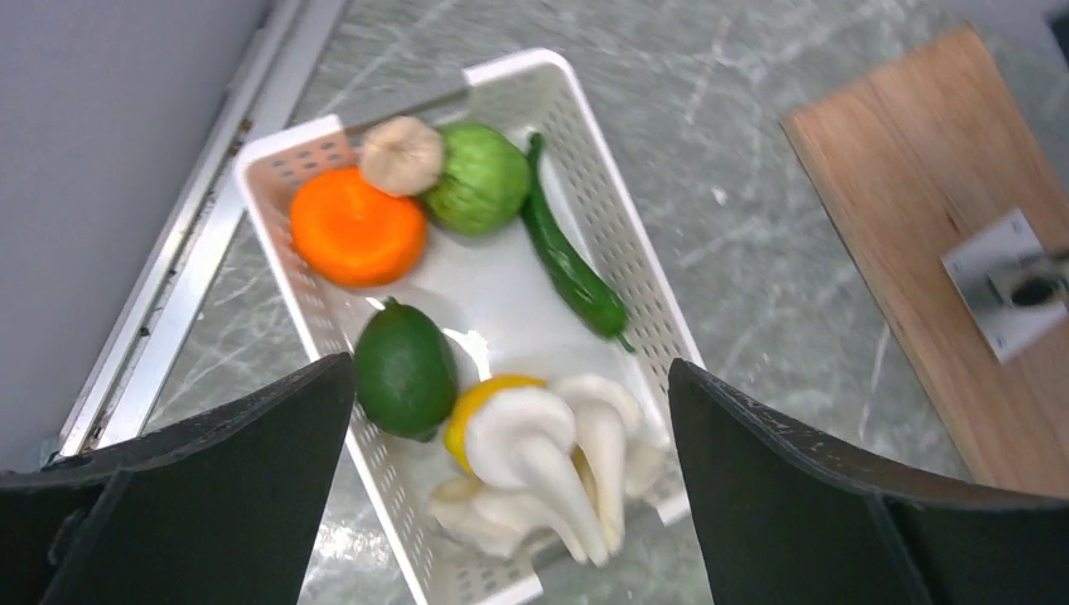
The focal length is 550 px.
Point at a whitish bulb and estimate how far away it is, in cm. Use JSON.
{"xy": [402, 154], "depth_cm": 31.4}
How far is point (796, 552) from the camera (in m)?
0.08
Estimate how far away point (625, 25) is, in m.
0.45
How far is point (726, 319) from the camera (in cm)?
43.3
